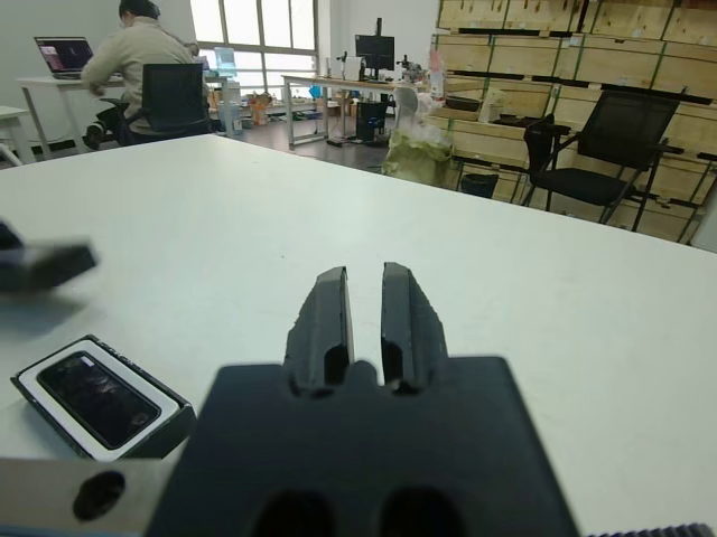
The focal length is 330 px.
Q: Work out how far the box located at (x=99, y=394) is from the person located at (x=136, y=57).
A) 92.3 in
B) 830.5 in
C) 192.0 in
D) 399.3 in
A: A
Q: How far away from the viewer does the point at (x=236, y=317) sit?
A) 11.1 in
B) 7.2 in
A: A
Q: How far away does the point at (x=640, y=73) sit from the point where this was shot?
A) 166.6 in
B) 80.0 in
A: B
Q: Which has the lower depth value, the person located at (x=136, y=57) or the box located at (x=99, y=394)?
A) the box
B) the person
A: A
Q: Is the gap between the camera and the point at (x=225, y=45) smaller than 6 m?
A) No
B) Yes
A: B
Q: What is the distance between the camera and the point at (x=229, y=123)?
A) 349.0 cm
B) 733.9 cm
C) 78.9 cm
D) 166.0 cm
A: A
